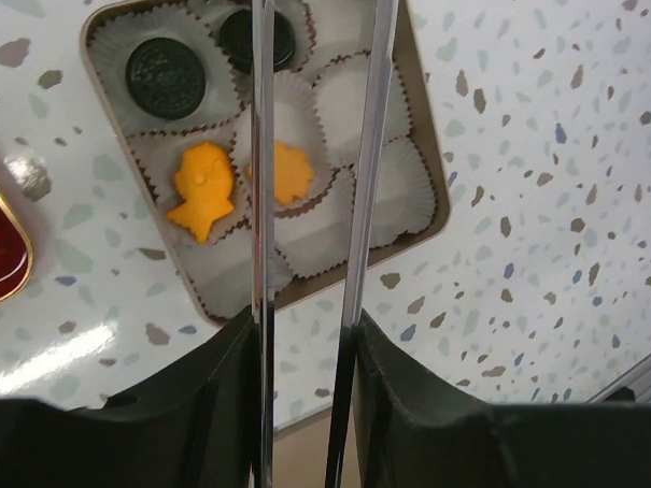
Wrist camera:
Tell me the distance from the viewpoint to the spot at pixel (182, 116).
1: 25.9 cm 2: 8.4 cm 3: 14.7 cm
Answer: 1
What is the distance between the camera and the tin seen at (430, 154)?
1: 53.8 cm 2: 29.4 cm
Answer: 2
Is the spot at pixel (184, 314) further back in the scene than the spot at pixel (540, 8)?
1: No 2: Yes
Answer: 1
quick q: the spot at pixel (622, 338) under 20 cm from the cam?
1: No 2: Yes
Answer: 1
